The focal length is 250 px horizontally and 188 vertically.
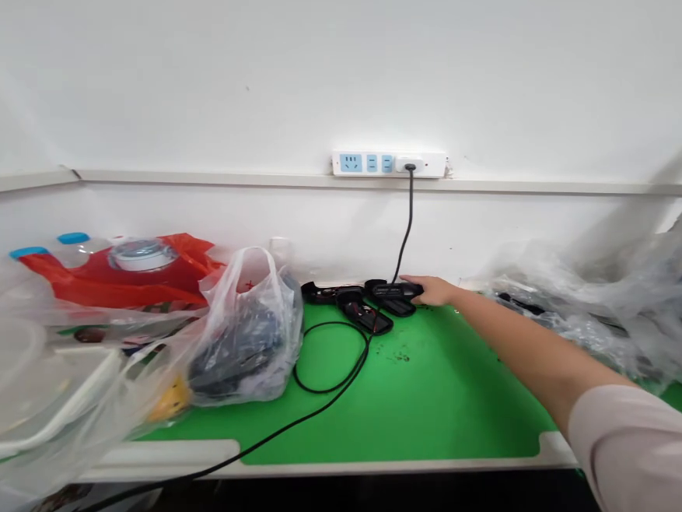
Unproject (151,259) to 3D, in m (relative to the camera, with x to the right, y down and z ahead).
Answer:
(-0.289, 0.005, 0.459)

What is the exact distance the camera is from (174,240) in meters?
0.467

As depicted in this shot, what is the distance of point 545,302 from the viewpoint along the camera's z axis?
44.7 cm

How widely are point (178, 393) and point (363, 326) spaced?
274mm

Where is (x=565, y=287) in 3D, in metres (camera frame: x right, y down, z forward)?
(0.410, 0.079, 0.377)

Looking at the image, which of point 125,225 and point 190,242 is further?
point 125,225

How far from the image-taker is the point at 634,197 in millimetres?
370

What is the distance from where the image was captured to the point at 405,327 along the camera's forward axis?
47.6cm

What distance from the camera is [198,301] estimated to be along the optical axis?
1.465 feet

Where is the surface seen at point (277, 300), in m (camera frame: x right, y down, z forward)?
(-0.095, 0.093, 0.429)

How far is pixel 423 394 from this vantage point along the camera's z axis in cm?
36.0

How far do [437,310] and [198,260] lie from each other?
0.462 meters

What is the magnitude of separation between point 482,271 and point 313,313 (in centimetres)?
40.2

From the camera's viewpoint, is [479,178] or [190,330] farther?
[190,330]

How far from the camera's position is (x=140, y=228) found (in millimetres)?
633

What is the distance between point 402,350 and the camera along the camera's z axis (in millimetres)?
428

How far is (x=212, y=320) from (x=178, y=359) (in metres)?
0.063

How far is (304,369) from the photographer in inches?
16.44

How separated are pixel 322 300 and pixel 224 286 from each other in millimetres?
244

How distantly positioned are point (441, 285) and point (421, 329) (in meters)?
0.123
